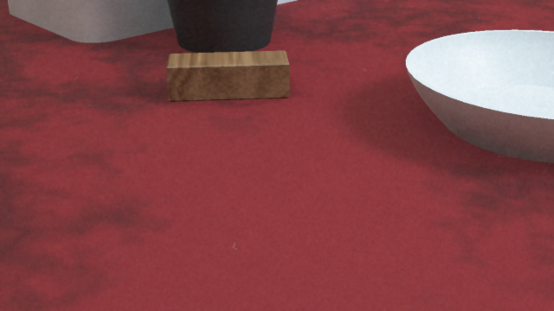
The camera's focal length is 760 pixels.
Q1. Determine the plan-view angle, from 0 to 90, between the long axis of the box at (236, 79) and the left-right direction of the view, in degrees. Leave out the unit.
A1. 4

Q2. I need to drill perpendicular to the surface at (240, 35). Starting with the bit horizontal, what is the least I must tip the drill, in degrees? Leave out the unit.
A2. 11

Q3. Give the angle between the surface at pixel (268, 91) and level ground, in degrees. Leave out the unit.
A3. 90

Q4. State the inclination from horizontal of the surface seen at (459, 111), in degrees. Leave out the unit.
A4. 62

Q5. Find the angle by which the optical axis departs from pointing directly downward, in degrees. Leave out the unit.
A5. 65

